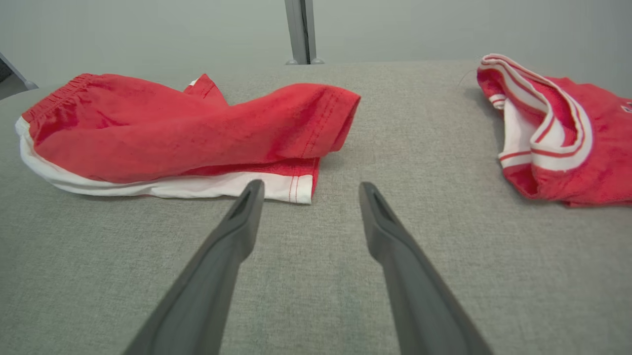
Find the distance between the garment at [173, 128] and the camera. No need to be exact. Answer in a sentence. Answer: In this image, the depth of the garment at [173, 128] is roughly 181 mm.
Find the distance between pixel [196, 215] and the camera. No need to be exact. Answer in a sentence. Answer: In this image, the depth of pixel [196, 215] is roughly 199 mm.
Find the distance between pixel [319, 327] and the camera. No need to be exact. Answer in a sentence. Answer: In this image, the depth of pixel [319, 327] is roughly 147 mm.
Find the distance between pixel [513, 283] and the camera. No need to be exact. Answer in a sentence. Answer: In this image, the depth of pixel [513, 283] is roughly 151 mm.
